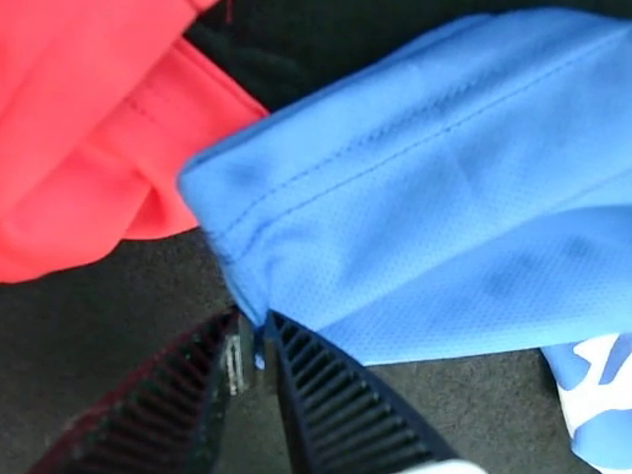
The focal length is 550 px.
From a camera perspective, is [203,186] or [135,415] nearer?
[135,415]

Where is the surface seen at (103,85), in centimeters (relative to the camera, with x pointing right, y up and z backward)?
(-5.2, 3.7, -13.6)

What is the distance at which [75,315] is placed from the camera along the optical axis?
0.185 meters

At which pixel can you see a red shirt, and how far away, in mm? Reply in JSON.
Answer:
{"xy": [33, 120], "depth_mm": 135}

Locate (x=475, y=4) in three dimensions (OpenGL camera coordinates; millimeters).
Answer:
(45, 65, -158)

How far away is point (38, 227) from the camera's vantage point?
14.5 centimetres

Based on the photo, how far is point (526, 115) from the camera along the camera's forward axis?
0.511 ft

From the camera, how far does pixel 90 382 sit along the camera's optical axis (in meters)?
0.193

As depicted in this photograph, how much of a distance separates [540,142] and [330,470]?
0.113m

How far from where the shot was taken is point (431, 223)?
152mm

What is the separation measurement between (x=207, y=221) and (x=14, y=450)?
5.34 inches

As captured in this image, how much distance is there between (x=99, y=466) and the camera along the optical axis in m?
0.081

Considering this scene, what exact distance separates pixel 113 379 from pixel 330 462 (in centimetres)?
13.1

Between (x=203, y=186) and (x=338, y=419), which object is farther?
(x=203, y=186)

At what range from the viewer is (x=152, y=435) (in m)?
0.089

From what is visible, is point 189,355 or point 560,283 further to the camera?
point 560,283

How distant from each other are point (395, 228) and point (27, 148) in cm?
9.5

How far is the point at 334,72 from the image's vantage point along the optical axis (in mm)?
162
